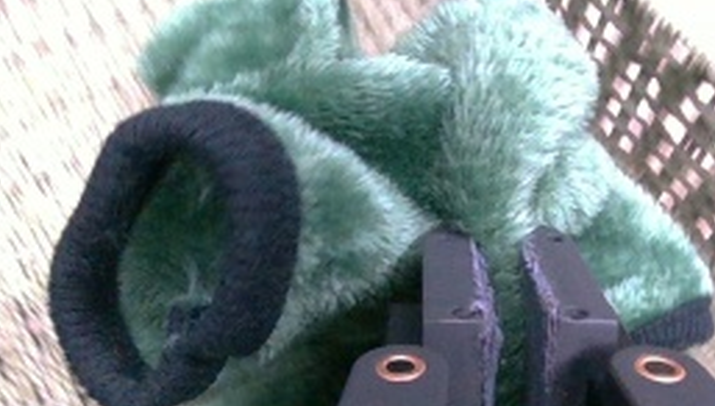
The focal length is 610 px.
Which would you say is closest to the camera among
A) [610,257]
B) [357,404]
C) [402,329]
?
[357,404]

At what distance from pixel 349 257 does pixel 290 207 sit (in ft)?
0.041

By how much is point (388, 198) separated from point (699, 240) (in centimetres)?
14.9

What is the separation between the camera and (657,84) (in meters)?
0.177

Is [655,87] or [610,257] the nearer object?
[610,257]

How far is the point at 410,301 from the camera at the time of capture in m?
0.104

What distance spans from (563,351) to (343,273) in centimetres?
3.8

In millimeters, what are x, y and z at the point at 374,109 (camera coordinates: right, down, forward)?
(3, -16, 109)

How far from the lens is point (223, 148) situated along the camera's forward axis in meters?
0.095

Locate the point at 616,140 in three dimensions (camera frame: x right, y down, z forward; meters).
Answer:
(0.094, -0.023, 0.210)

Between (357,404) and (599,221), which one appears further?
(599,221)

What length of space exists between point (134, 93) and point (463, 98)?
0.168 metres

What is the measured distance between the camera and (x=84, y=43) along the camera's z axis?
247 millimetres

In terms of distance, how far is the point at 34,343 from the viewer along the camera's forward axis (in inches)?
7.85

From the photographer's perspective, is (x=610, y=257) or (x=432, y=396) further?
(x=610, y=257)

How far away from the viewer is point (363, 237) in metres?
0.099

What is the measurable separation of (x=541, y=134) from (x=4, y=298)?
183 mm

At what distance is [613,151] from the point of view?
0.705 feet

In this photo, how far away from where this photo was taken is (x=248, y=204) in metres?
0.093

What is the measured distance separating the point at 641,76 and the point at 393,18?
104 millimetres

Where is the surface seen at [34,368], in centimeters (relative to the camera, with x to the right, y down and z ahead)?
(-9.8, 5.1, 19.6)

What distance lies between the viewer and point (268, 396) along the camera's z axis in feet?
0.367

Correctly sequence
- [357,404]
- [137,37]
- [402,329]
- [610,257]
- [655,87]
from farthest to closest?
1. [137,37]
2. [655,87]
3. [610,257]
4. [402,329]
5. [357,404]
